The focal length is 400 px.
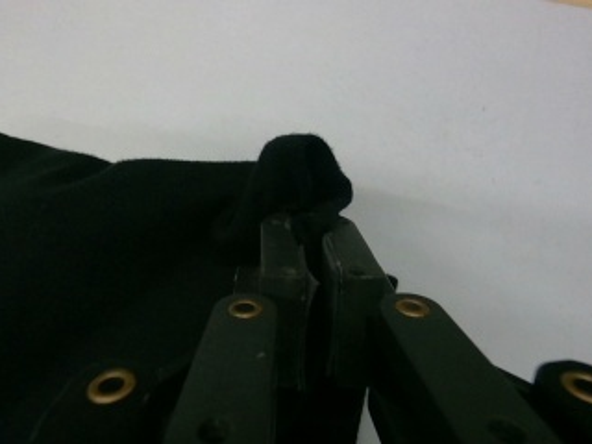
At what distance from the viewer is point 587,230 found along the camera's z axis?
154mm

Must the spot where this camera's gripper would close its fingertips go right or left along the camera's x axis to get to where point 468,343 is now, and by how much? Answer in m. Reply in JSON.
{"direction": "right", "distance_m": 0.026}

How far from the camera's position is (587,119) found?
6.88 inches

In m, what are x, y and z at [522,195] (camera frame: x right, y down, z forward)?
(0.087, -0.010, 0.160)

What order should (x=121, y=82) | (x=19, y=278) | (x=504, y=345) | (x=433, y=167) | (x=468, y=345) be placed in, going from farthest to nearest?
(x=121, y=82) → (x=433, y=167) → (x=504, y=345) → (x=19, y=278) → (x=468, y=345)

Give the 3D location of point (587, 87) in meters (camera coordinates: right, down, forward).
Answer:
(0.126, -0.058, 0.182)

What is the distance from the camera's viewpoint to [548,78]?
0.184m

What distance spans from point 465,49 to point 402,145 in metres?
0.063

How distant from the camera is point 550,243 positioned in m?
0.152

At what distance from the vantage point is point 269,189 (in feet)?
0.380

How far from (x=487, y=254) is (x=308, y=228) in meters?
0.081

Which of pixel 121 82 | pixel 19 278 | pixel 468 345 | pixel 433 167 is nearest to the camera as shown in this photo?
pixel 468 345

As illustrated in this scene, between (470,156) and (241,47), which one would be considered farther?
(241,47)

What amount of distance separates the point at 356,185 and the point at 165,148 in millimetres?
83

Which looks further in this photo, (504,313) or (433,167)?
(433,167)

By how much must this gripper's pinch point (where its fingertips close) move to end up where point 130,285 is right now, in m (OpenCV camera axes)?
(-0.052, 0.013, 0.008)

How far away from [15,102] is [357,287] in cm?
19.6

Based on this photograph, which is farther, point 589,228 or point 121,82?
point 121,82

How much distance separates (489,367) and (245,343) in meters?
0.036

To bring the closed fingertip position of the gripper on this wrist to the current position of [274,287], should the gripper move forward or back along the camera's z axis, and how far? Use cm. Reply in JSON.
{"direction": "back", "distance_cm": 3.4}

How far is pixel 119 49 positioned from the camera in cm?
19.8

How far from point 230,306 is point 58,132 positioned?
15.4 centimetres

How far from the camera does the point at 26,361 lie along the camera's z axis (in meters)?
0.109

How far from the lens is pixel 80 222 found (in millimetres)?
119

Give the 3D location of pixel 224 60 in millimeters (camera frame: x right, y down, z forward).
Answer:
(-35, -78, 192)

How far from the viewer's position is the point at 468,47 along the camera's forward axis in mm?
192

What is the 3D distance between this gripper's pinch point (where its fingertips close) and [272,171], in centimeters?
2.2
